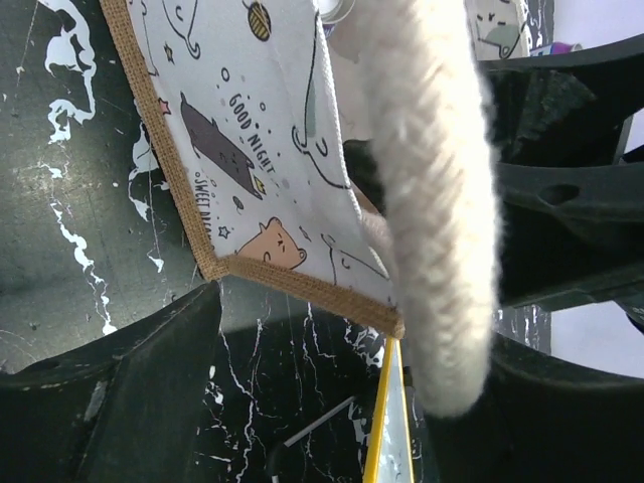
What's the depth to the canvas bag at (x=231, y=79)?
0.155 metres.
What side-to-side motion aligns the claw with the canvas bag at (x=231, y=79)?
0.031 metres to the left or so.
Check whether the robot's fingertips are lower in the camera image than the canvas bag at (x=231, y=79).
Yes.
